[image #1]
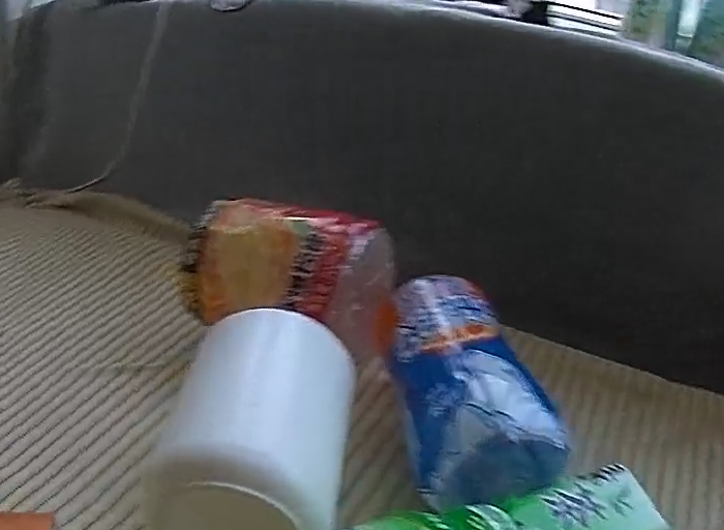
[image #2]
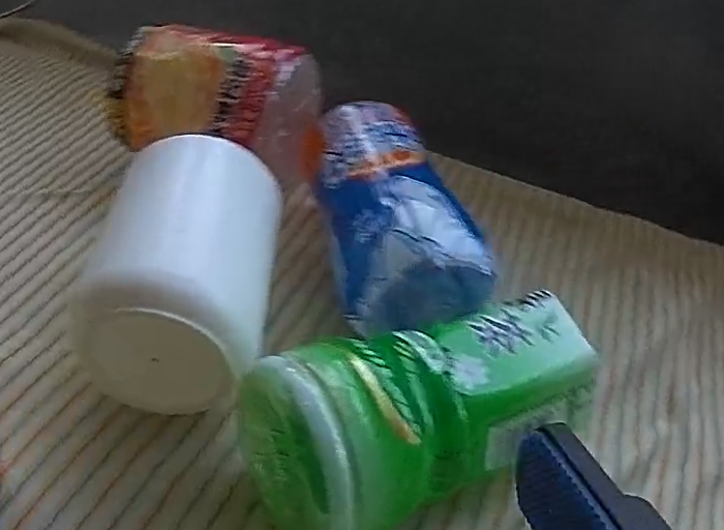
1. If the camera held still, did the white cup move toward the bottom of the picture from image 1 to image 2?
No
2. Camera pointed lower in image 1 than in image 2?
No
